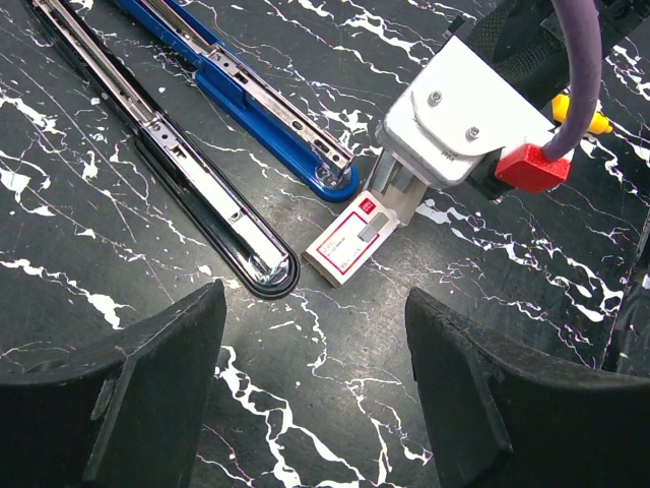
Depth to point <247, 99>, please.
Answer:
11.7 inches
Which has more distance from the camera: point <434, 426> or point <262, 345>?
Answer:
point <262, 345>
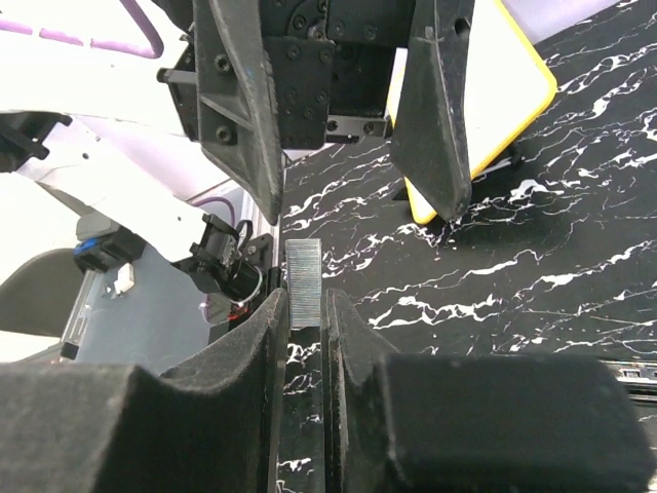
Depth to point <264, 402>, please.
Answer:
2.8 inches
Which has more distance from the camera: point <168, 126> or point <4, 295>?
Answer:
point <4, 295>
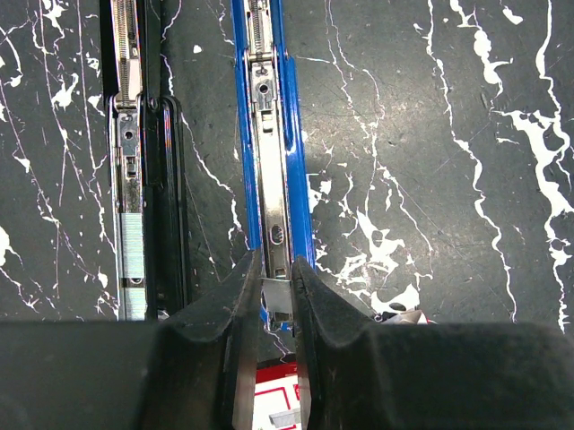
Depth to point <533, 318>, please.
Answer:
7.9 inches
Which has more distance from the camera: point <414, 77> or point <142, 400>?
Answer:
point <414, 77>
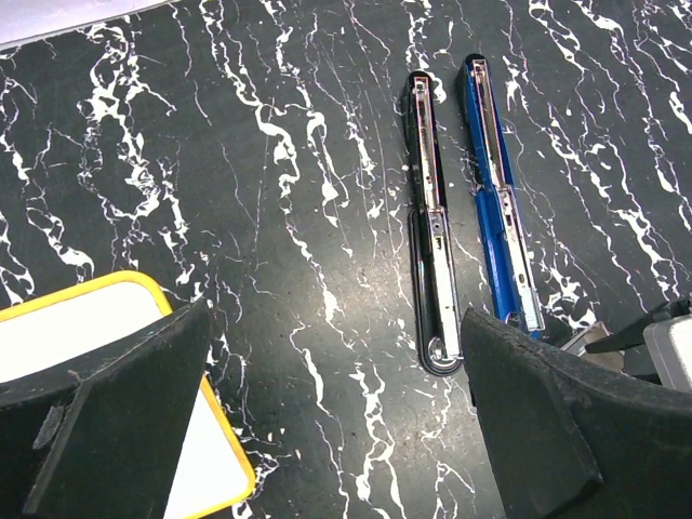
Depth to point <366, 109>, please.
Answer:
17.1 inches
Which has more distance from the camera: point <614, 349> or point <359, 96>?
Answer:
point <359, 96>
